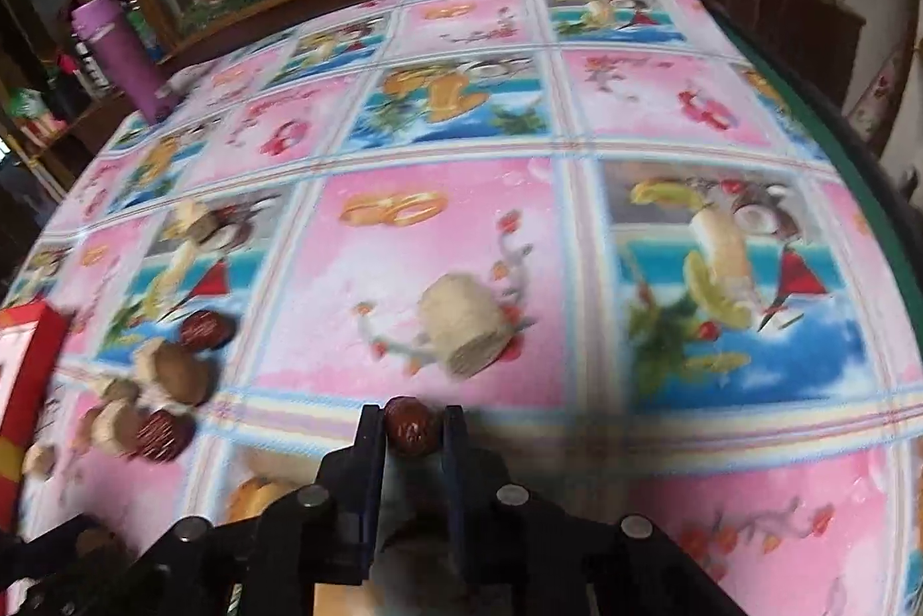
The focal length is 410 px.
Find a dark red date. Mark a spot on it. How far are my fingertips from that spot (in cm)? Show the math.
Where the fingertips would meet: pixel (415, 423), depth ≈ 12.9 cm
Dark red date: pixel (411, 425), depth ≈ 11.6 cm
Forward = object depth − fingertip depth = 11.6 − 12.9 = -1.3 cm
Right of the fingertips ≈ -0.1 cm
Down from the fingertips ≈ -0.3 cm
Straight-line distance = √(forward² + right² + down²) = √((-1.3)² + (-0.1)² + (-0.3)²) = 1.3 cm
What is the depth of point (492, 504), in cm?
7.7
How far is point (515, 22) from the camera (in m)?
0.297
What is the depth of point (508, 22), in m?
0.299
